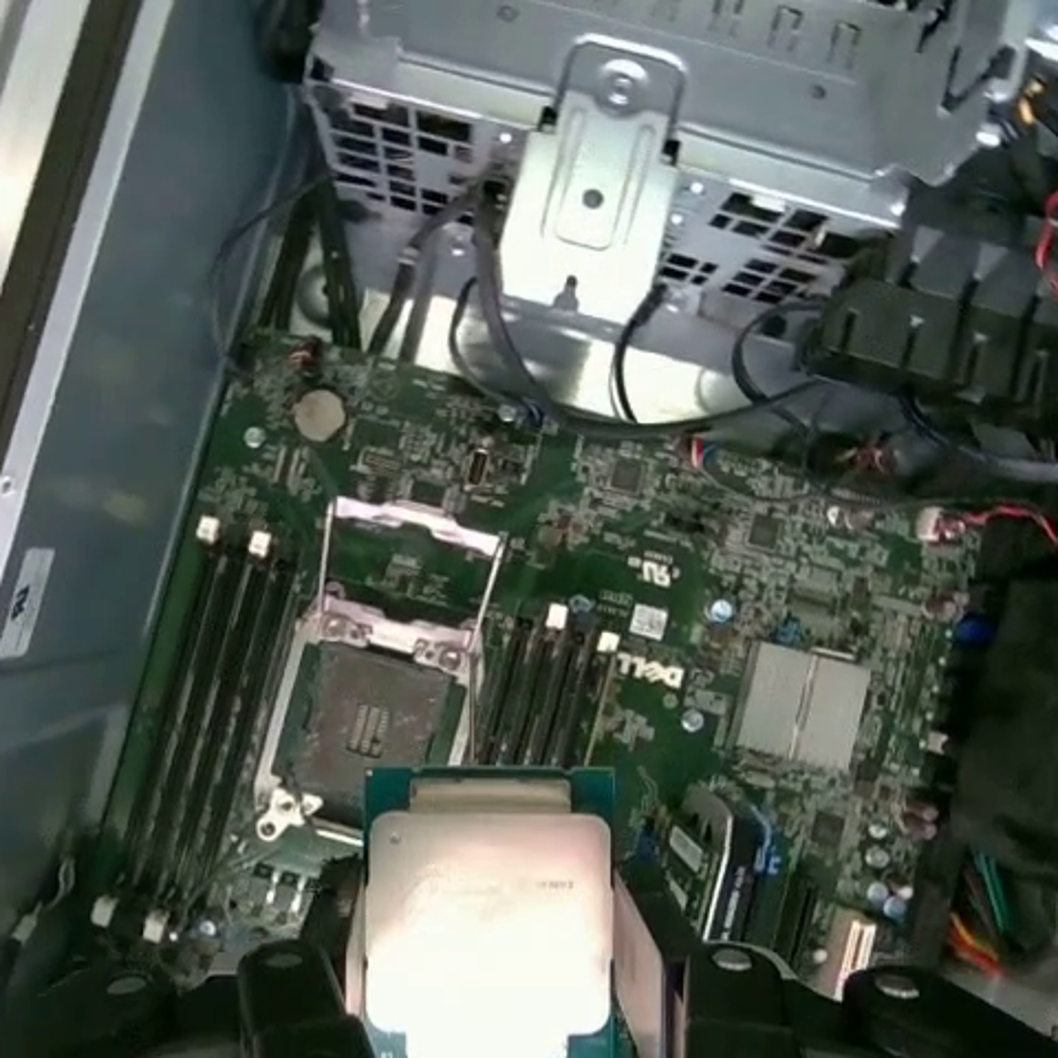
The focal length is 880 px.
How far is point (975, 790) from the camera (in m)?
0.303
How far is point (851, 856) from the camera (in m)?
0.336
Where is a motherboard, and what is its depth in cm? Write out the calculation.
Location: (422, 578)
Edge pixels: (160, 621), (928, 820)
Size in the image = √((928 - 160)² + (820 - 621)²) = 793 px
Real size ≈ 30.5 cm
Distance from the camera = focal length × real size / size in the image = 880 × 30.5 / 793 = 33.8 cm
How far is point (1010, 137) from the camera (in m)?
0.247
